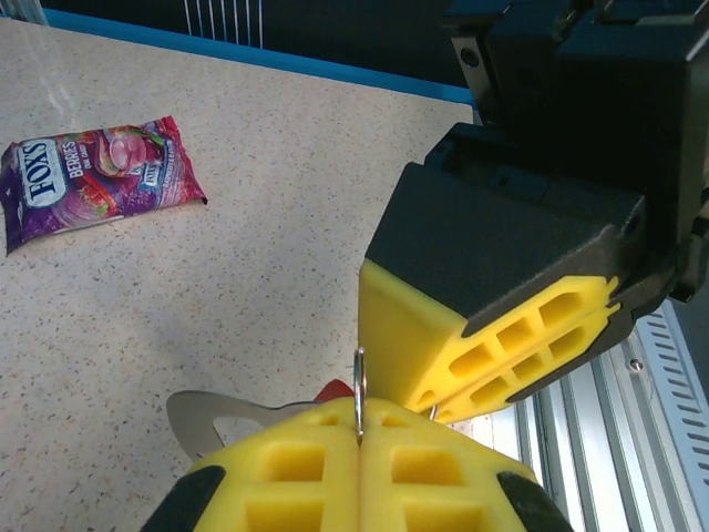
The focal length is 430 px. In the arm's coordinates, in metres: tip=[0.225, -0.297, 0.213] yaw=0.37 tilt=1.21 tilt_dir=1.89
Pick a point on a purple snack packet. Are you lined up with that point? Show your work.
Purple snack packet: at (98, 178)
Spot straight below the gripper: below the picture
Gap right in the picture: about -0.213 m
Gap up in the picture: about 0.267 m
Picture right, in the arm's axes = (cos(yaw), sin(yaw)) = (cos(0.37), sin(0.37)) = (0.932, 0.362)
Picture up, in the arm's axes = (-sin(yaw), cos(yaw)) = (-0.362, 0.932)
Move = gap right * picture right + gap up * picture up = -0.213 * (0.932, 0.362) + 0.267 * (-0.362, 0.932) = (-0.295, 0.172) m
Goal = tip + move = (0.225, -0.297) + (-0.295, 0.172) = (-0.070, -0.125) m
Length of the move = sqrt((-0.295)^2 + 0.172^2) = 0.341 m
Lined up (within 0.02 m)? 0.341 >= 0.02, so no
